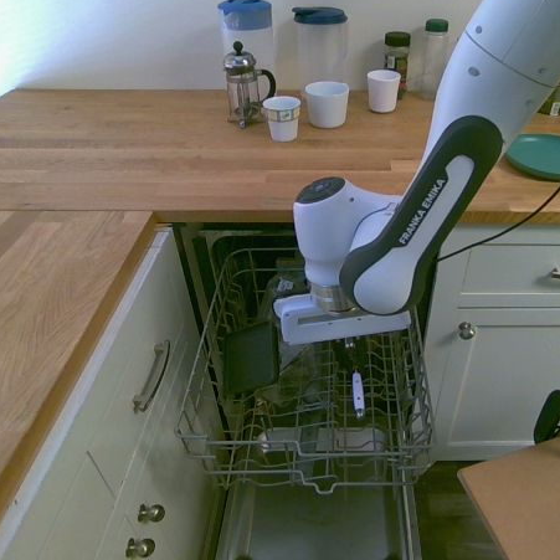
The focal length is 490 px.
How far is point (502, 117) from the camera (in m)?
0.488
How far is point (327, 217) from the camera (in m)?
0.626
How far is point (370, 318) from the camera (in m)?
0.748
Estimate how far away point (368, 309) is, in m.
0.583
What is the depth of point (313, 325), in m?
0.754
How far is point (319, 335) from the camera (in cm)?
76.5
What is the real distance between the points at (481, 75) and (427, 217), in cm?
14.8
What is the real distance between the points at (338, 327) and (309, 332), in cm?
4.5
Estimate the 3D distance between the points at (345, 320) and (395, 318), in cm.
7.5
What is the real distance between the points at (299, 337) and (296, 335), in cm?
0.6
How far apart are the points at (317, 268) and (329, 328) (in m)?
0.125
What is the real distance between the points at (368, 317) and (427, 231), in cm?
25.1
